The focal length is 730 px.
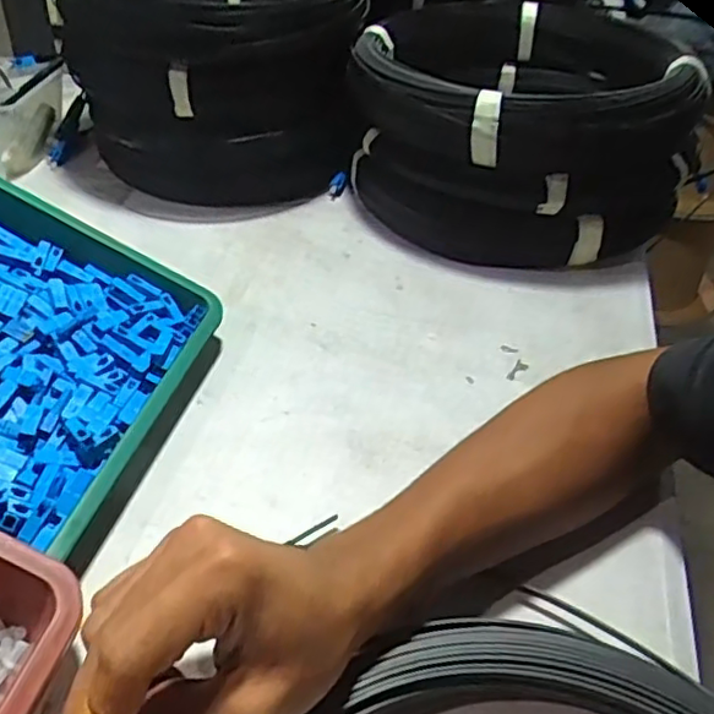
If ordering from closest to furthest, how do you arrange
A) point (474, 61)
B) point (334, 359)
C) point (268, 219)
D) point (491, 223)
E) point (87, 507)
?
point (87, 507) → point (334, 359) → point (491, 223) → point (268, 219) → point (474, 61)

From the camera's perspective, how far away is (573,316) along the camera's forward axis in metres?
0.56

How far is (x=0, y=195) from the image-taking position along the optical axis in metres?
0.49

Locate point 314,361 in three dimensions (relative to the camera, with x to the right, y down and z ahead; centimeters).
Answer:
(-3.0, 0.3, 51.4)

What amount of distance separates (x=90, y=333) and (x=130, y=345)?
0.03 metres

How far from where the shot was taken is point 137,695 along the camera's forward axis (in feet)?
0.81

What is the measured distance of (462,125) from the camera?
1.759 feet

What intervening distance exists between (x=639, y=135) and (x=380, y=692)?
43.4 centimetres

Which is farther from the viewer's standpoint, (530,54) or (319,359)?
(530,54)

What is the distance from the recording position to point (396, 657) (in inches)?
12.52

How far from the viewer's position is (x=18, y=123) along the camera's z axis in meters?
0.72

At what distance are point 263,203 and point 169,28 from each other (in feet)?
0.58

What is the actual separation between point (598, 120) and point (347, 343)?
0.24 metres

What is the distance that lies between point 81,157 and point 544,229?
455 mm

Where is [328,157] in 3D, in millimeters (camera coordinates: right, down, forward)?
(-26, -183, 667)

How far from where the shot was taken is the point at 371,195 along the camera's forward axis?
0.65m

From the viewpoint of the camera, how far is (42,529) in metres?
0.37

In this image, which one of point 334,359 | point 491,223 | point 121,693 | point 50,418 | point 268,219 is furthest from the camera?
point 268,219

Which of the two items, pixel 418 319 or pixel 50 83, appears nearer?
pixel 418 319

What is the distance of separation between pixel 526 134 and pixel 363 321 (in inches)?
7.07

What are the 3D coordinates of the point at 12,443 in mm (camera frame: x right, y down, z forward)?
(-188, 48, 401)

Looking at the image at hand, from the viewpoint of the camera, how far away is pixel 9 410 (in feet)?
1.38

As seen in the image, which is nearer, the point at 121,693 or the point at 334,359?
the point at 121,693
